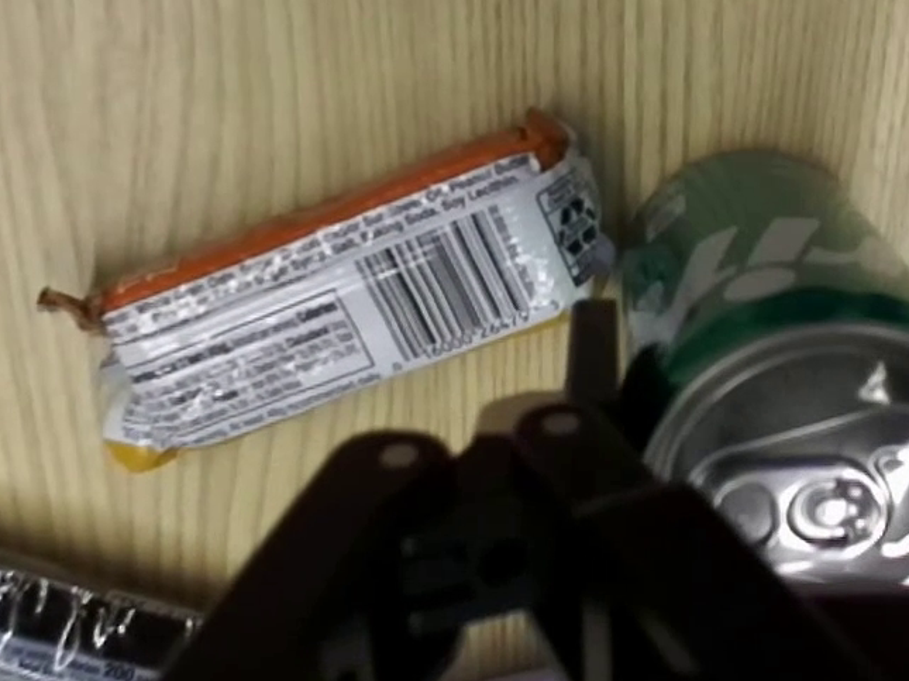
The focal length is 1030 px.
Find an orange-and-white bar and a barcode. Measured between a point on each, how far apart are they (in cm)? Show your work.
Orange-and-white bar: at (238, 356), depth ≈ 21.5 cm
Barcode: at (451, 282), depth ≈ 21.0 cm
Gap in the image plane ≈ 4.8 cm
Depth gap = 21.5 − 21.0 = 0.5 cm
Straight-line distance = √(gap in the image plane² + depth gap²) = √(4.8² + 0.5²) = 4.8 cm
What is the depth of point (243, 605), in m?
0.09
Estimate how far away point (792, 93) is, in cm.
22.7
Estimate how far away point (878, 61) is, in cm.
22.6
